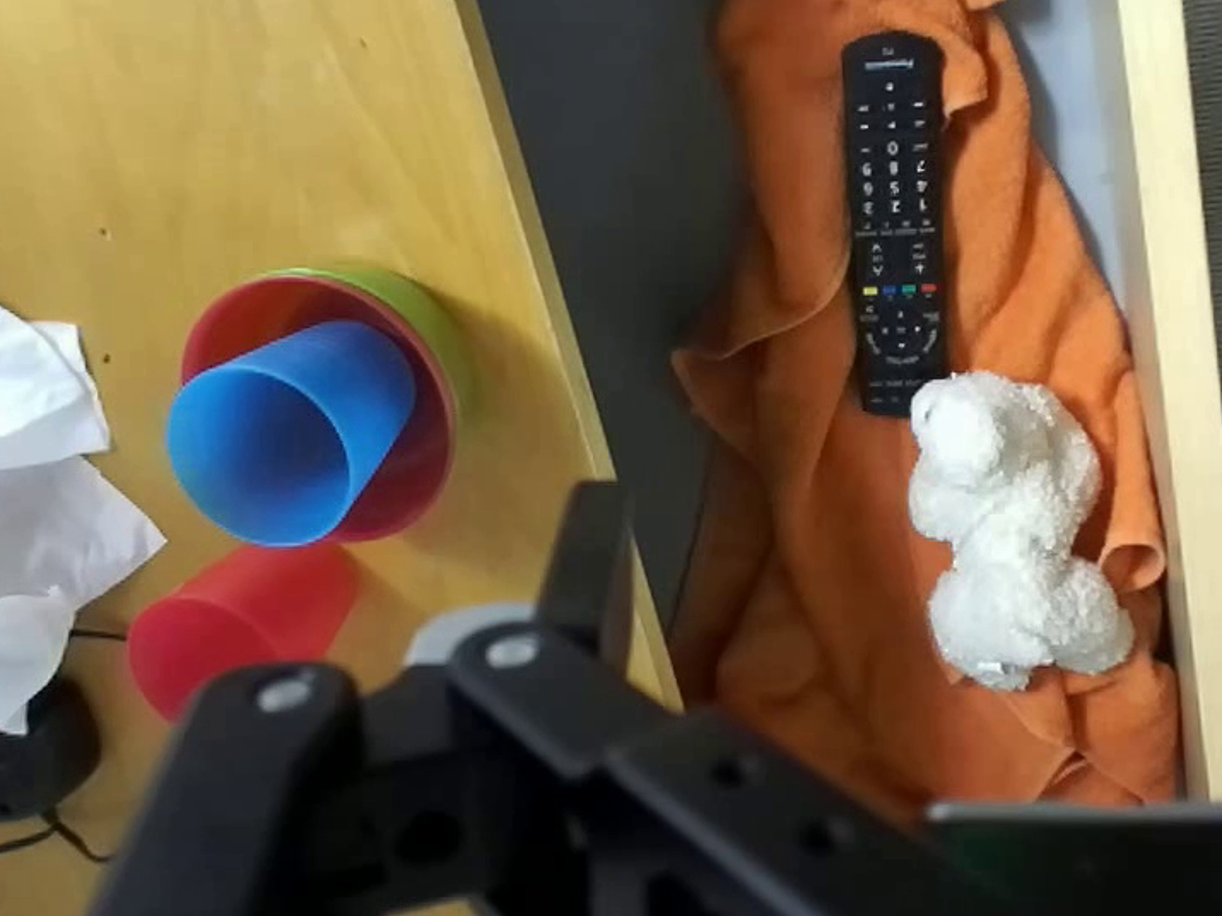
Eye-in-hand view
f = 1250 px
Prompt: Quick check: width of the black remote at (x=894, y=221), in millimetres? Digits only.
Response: 51

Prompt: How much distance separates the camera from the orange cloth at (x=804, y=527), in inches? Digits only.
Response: 29.9

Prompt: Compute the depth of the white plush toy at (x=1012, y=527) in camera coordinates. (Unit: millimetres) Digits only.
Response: 660

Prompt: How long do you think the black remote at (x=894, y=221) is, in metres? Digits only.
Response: 0.211

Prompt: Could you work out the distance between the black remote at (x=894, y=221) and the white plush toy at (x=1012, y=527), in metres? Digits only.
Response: 0.175

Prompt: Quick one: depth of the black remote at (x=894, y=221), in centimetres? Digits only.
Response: 67.8

